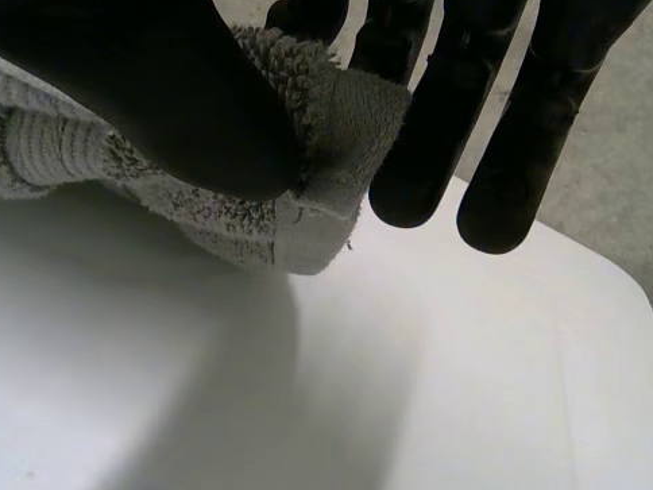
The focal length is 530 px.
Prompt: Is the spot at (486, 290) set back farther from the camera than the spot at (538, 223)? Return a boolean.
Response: False

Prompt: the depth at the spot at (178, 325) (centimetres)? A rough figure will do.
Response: It's 26 cm away.

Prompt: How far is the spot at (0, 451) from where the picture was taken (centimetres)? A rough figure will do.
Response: 18 cm.

